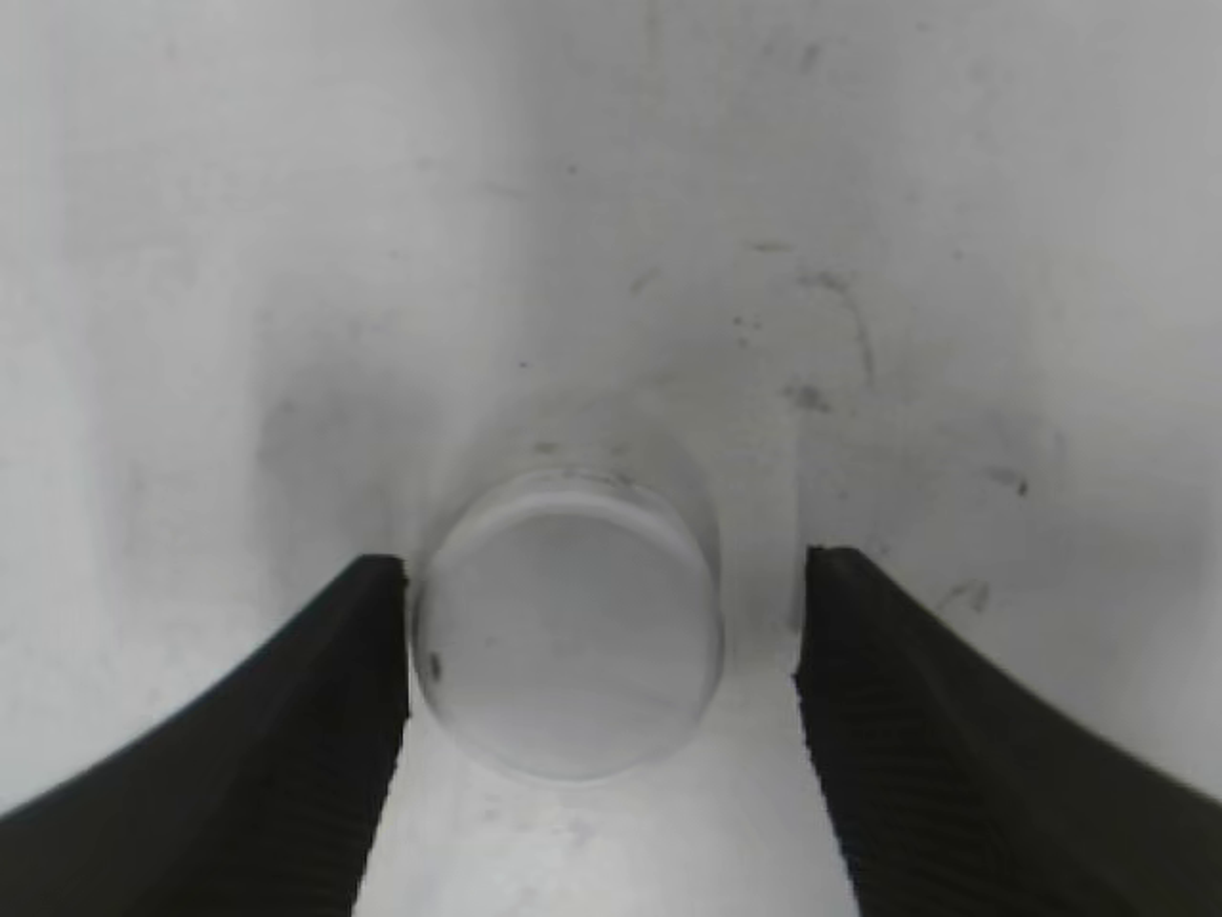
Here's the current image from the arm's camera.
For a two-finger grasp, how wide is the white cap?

3.7 centimetres

